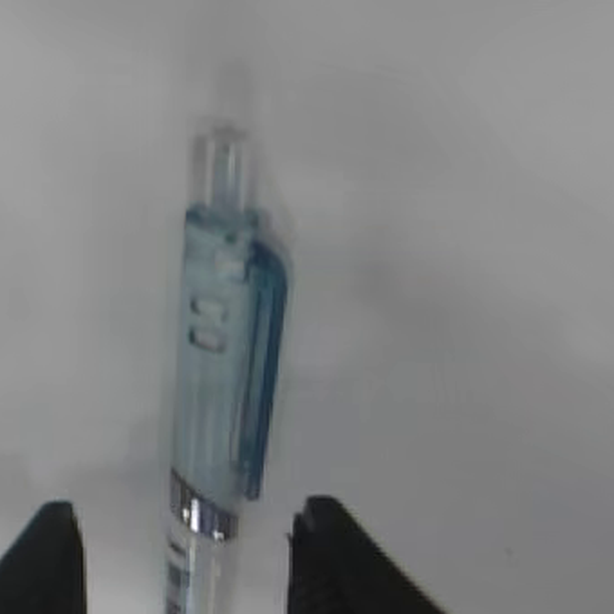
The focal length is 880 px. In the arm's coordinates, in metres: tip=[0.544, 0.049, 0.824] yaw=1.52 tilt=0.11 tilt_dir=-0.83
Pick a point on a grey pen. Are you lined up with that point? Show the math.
Grey pen: at (232, 306)
Going straight down, the gripper lands at: (188, 441)
Error right in the image ≈ 0.006 m
Error up in the image ≈ 0.023 m
Image right, in the arm's axes = (cos(yaw), sin(yaw)) = (cos(1.52), sin(1.52)) = (0.051, 0.999)
Image up, in the arm's axes = (-sin(yaw), cos(yaw)) = (-0.999, 0.051)
Move = error right × image right + error up × image up = 0.006 × (0.051, 0.999) + 0.023 × (-0.999, 0.051) = (-0.023, 0.007) m
Target = tip + move = (0.544, 0.049) + (-0.023, 0.007) = (0.521, 0.056) m
Length of the move = √((-0.023)² + 0.007²) = 0.024 m
Lined up (within 0.02 m)? 0.024 ≥ 0.02, so no
